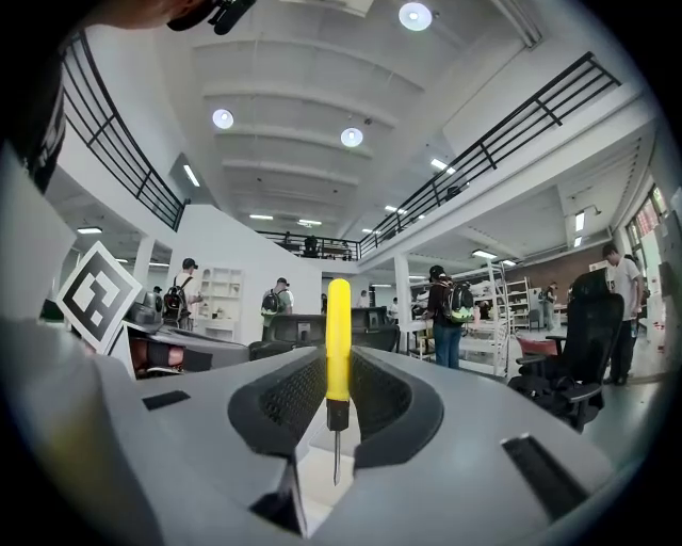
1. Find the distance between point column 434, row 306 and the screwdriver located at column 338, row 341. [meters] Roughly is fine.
roughly 1.96 m
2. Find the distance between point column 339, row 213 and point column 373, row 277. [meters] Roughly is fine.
roughly 3.15 m
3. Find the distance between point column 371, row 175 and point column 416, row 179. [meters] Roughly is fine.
roughly 1.46 m
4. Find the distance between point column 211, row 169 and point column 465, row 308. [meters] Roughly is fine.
roughly 6.91 m
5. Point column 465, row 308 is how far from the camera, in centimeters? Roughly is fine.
It's 142 cm away.
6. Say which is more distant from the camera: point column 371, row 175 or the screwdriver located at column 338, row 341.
I'd go with point column 371, row 175.
